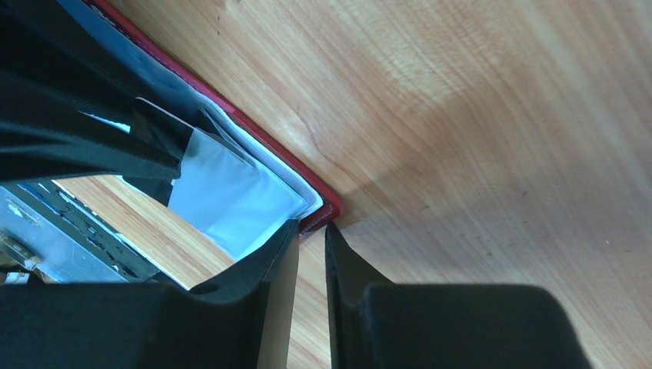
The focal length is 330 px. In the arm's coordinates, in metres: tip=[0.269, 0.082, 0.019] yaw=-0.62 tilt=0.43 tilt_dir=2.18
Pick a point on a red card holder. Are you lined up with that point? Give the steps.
Red card holder: at (329, 211)
Spot straight below the gripper: (310, 226)
Gap right in the picture ~ 0.009 m
Gap up in the picture ~ 0.013 m
Picture right, in the arm's axes = (cos(yaw), sin(yaw)) = (cos(-0.62), sin(-0.62)) = (0.814, -0.581)
Picture up, in the arm's axes = (-sin(yaw), cos(yaw)) = (0.581, 0.814)
Move = gap right * picture right + gap up * picture up = 0.009 * (0.814, -0.581) + 0.013 * (0.581, 0.814) = (0.015, 0.005) m
Target = tip + move = (0.269, 0.082) + (0.015, 0.005) = (0.284, 0.087) m
Distance to move = sqrt(0.015**2 + 0.005**2) = 0.016 m
Lined up (within 0.02 m)? 0.016 < 0.02, so yes
